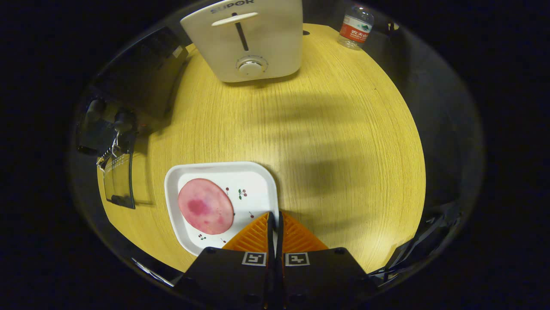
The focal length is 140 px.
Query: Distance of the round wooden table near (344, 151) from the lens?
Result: The camera is 15.1 centimetres from the round wooden table near (344, 151).
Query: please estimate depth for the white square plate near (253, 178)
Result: That's 14.8 centimetres.
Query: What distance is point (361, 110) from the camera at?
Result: 15.8 centimetres.
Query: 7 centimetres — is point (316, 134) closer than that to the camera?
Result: No.
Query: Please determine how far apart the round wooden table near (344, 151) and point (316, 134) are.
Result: They're about 4.1 centimetres apart.
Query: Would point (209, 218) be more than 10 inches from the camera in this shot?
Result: No.
